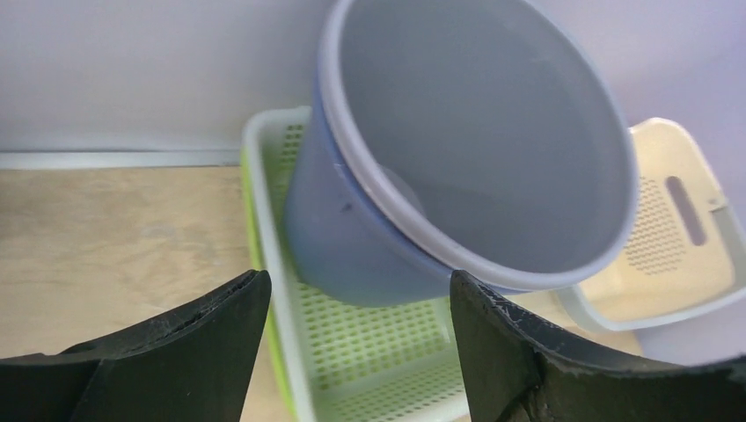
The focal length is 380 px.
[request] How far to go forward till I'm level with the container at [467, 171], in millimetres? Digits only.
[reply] 222
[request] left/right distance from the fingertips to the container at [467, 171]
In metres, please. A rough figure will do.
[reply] 0.10 right
